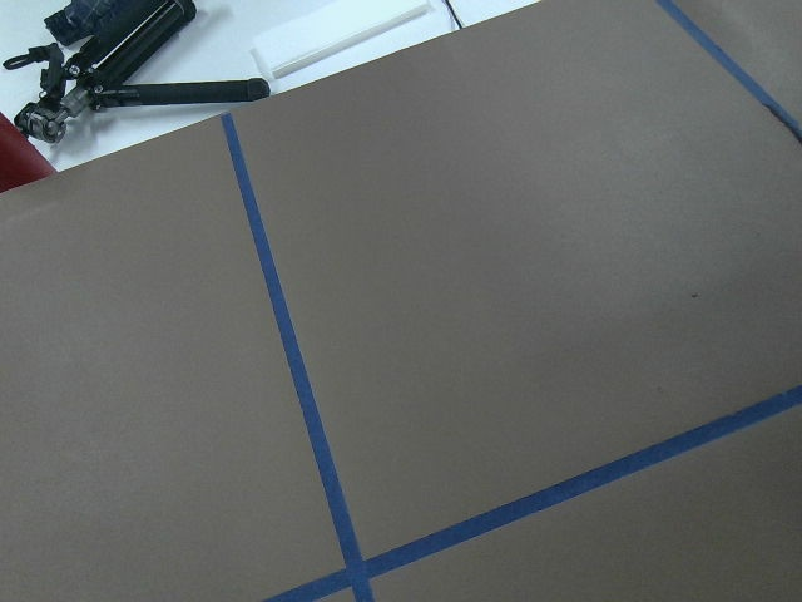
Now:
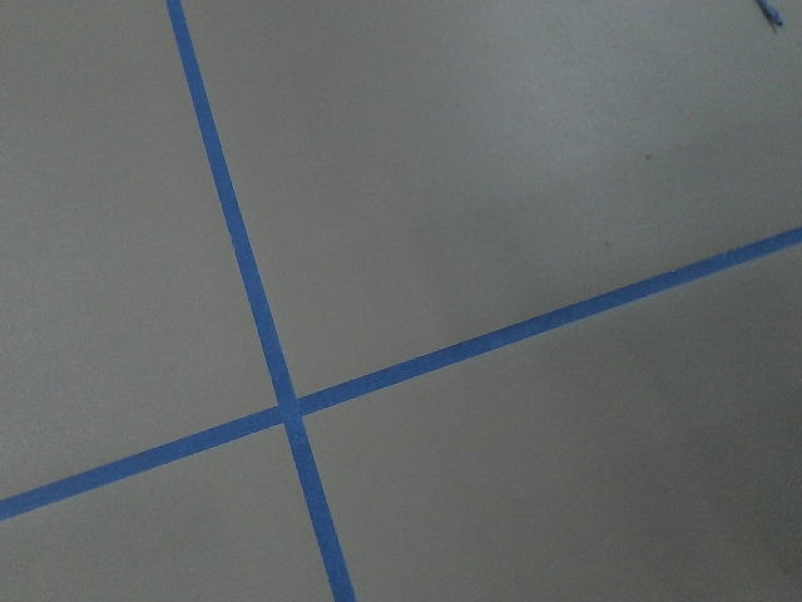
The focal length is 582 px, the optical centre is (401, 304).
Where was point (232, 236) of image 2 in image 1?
[300, 398]
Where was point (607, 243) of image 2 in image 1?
[660, 388]
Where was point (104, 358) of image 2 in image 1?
[188, 522]
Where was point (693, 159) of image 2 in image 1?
[742, 296]
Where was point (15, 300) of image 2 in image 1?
[113, 468]
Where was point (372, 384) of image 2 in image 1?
[435, 544]
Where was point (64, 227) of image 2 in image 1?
[155, 397]
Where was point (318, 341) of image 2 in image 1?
[382, 501]
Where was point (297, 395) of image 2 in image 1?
[365, 557]
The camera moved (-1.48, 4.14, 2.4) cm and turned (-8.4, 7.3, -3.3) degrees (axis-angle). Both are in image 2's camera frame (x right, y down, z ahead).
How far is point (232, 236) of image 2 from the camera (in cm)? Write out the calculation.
Same point in image 1: (300, 398)
Lens distortion: small
With the camera's turn undone = (300, 398) rotated by (8.4, -7.3, 3.3) degrees = (220, 305)
Disparity in y = 305 - 236 = 69 px
Pixels from centre = 305 - 304 = 1 px
Depth = (focal length * move down - pixels from centre * move ahead) / disparity = (582 * 4.14 - 1 * 2.4) / 69 = (2409.48 - 2.4) / 69 = 2407.08 / 69 = 34.9 cm
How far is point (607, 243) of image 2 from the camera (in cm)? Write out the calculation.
Same point in image 1: (660, 388)
Lens distortion: small
With the camera's turn undone = (660, 388) rotated by (8.4, -7.3, 3.3) degrees = (571, 312)
Disparity in y = 312 - 243 = 69 px
Pixels from centre = 312 - 304 = 8 px
Depth = (focal length * move down - pixels from centre * move ahead) / disparity = (582 * 4.14 - 8 * 2.4) / 69 = (2409.48 - 19.2) / 69 = 2390.28 / 69 = 34.6 cm
